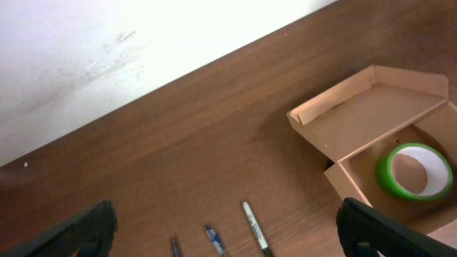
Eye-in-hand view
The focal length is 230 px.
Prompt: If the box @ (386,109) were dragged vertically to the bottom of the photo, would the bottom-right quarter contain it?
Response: Yes

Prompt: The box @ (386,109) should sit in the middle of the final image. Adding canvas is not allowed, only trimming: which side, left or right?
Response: Left

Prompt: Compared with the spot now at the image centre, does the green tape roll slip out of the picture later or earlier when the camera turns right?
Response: Later

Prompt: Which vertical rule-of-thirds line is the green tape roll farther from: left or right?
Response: Left

